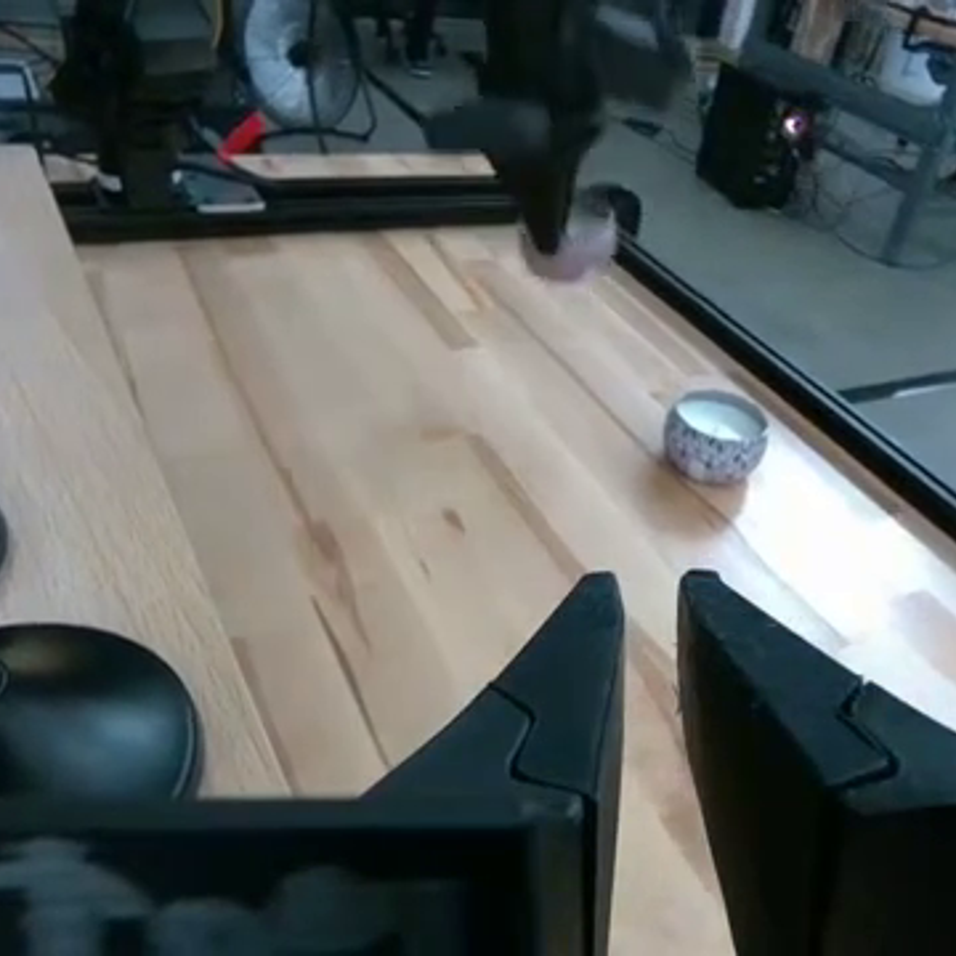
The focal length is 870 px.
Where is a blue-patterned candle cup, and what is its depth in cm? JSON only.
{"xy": [715, 423], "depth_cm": 51.8}
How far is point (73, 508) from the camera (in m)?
0.214
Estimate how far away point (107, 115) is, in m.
0.578
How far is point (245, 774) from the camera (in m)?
0.165
